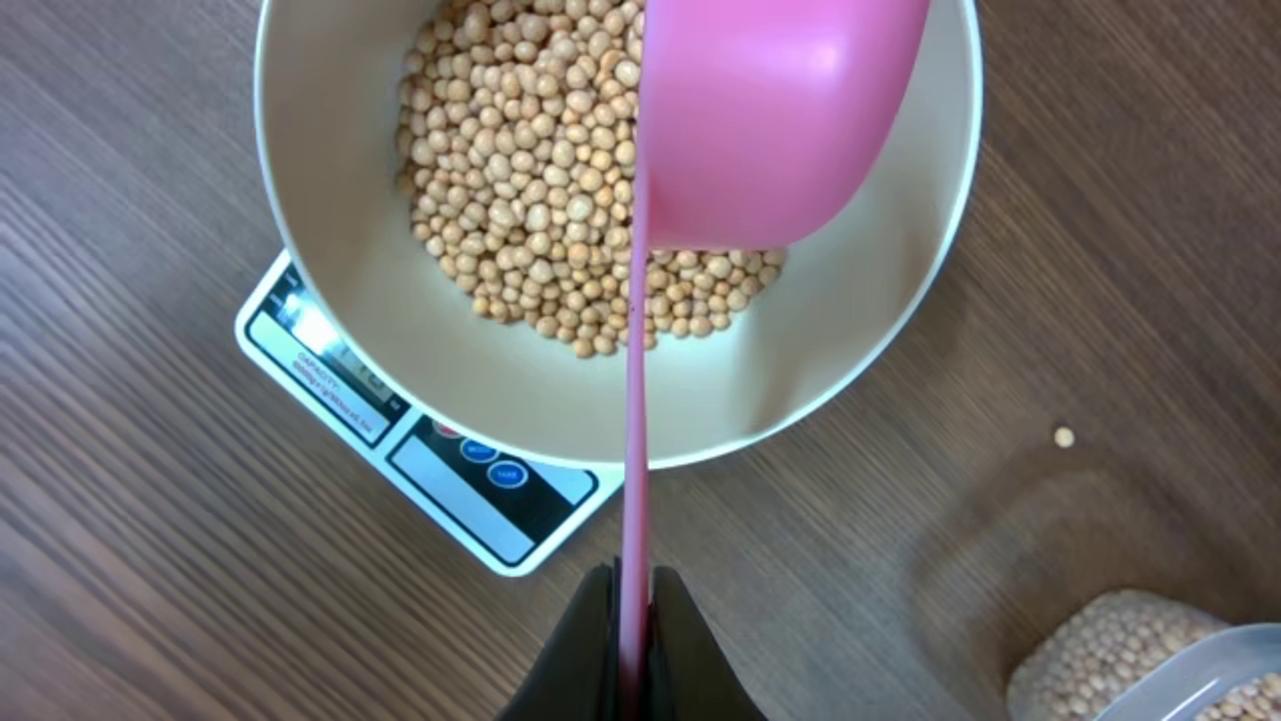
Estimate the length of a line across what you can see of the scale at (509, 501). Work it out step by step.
True size ≈ 15.3 cm
Edge pixels: (240, 313), (571, 531)
Size in the image = √((571 − 240)² + (531 − 313)²) = 396 px
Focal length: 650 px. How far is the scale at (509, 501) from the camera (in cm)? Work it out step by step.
Distance from the camera = focal length × true size ÷ size in the image = 650 × 15.3 ÷ 396 = 25.1 cm
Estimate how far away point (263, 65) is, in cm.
14.9
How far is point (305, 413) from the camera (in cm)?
26.8
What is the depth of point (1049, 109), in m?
0.241
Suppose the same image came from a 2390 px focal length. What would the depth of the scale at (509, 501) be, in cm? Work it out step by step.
Distance from the camera = focal length × true size ÷ size in the image = 2390 × 15.3 ÷ 396 = 92.3 cm
